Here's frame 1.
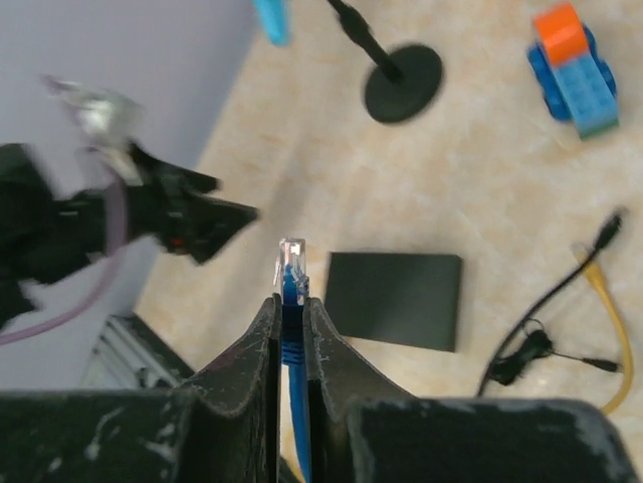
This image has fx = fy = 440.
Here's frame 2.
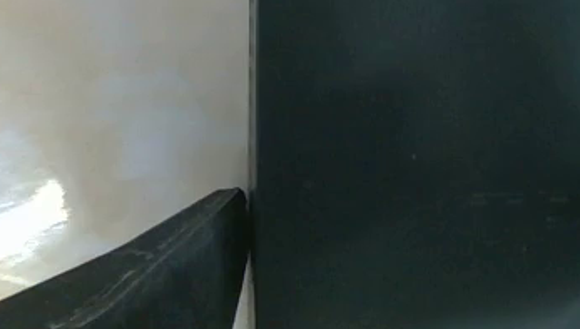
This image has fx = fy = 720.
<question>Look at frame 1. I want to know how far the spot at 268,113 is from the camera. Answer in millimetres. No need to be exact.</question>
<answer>689</answer>
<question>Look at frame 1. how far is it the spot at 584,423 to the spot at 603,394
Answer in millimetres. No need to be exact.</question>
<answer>418</answer>
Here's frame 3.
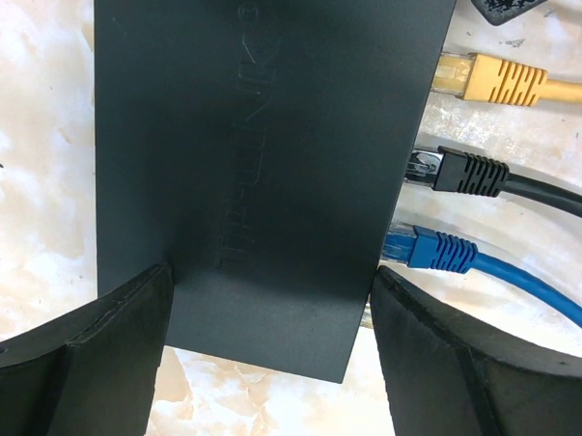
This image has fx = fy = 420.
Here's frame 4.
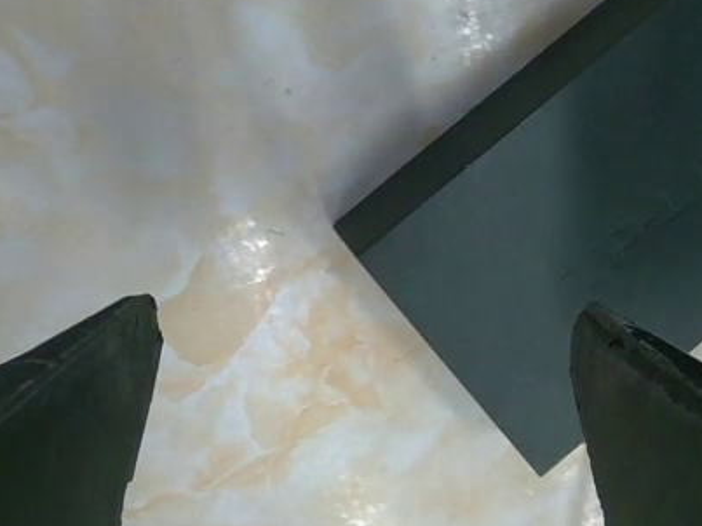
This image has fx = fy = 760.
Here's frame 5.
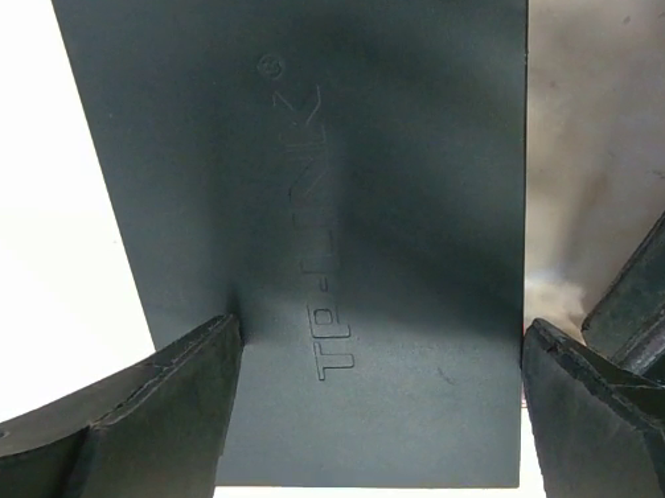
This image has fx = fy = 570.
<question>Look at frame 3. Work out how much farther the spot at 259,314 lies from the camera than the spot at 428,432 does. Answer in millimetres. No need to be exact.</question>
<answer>55</answer>
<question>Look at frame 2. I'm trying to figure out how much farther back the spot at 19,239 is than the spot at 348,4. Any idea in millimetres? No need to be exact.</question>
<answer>30</answer>
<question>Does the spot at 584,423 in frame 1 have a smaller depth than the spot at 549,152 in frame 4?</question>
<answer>Yes.</answer>
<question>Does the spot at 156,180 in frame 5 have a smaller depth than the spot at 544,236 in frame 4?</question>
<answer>Yes.</answer>
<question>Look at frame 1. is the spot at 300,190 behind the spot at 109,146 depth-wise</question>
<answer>Yes.</answer>
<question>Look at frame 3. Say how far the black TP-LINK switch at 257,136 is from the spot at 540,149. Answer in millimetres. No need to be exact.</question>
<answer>98</answer>
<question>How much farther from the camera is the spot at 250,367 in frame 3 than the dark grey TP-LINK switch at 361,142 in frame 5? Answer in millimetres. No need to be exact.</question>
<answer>65</answer>
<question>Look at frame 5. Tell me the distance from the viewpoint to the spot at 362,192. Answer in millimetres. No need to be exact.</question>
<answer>135</answer>
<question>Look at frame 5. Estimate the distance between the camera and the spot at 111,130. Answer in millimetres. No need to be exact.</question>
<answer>137</answer>
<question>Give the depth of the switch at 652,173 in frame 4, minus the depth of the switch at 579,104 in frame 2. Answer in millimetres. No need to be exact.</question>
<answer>69</answer>
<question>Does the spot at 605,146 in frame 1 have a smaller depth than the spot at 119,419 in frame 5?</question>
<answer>No.</answer>
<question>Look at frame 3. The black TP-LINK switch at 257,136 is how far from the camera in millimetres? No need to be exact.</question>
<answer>127</answer>
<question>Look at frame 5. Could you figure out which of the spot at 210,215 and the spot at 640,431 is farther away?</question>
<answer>spot at 210,215</answer>
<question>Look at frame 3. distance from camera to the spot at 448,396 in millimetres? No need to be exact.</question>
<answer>85</answer>
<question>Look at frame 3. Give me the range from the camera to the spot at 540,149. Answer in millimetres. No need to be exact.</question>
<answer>147</answer>
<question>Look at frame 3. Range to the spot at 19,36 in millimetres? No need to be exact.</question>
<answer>146</answer>
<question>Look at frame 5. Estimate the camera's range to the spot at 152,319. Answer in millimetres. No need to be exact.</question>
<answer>158</answer>
